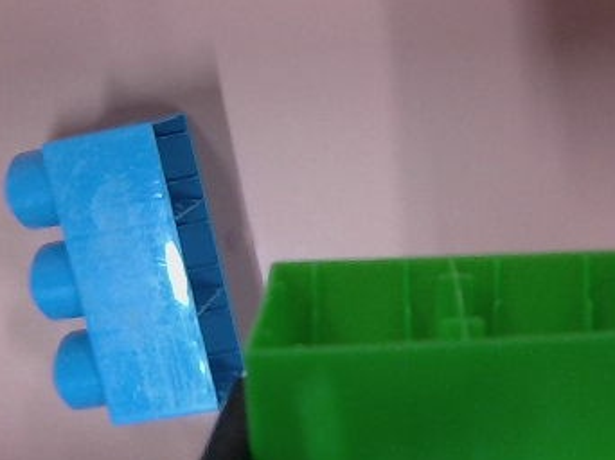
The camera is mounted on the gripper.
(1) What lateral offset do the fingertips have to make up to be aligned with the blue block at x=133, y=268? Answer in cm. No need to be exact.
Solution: 9 centimetres left to line up with the blue block at x=133, y=268.
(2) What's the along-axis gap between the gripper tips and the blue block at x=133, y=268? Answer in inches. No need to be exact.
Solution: That'd be 4 inches.
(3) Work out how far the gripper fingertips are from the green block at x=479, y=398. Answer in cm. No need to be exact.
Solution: It measures 5 centimetres.
